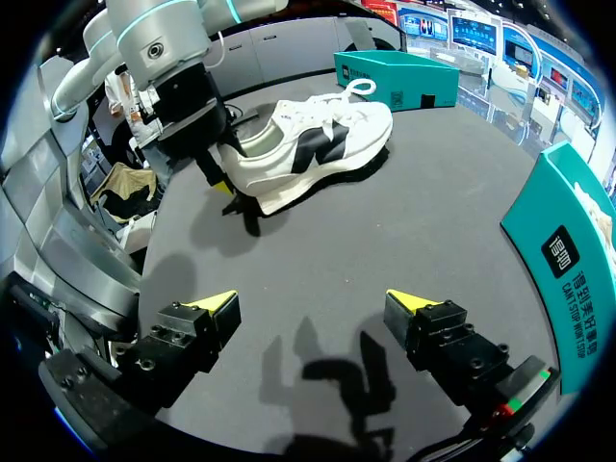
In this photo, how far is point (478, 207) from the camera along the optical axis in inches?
9.72

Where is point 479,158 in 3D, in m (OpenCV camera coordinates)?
(0.360, -0.136, 0.313)

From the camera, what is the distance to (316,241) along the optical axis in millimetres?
267

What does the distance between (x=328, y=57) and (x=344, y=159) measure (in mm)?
2614

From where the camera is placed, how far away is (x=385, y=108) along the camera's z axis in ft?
0.95

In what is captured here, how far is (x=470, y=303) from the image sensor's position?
172mm

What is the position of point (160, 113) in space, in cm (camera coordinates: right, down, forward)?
(-15.9, -11.3, 14.7)

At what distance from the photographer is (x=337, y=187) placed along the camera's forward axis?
32.1cm

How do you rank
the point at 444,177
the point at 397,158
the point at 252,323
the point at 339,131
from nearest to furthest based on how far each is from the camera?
the point at 252,323 < the point at 339,131 < the point at 444,177 < the point at 397,158

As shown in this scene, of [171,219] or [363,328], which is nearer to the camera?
[363,328]

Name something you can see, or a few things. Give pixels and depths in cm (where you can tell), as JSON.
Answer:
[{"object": "laces", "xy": [361, 89]}, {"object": "white shoe", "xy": [308, 155], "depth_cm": 26.5}]

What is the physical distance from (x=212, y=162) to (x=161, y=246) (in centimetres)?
21.3

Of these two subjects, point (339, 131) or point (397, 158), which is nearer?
point (339, 131)

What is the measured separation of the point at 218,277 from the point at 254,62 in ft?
8.39

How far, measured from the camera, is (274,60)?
185.0cm

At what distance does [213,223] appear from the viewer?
0.32 metres

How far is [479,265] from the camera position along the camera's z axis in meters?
0.20

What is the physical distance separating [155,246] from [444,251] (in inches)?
19.20
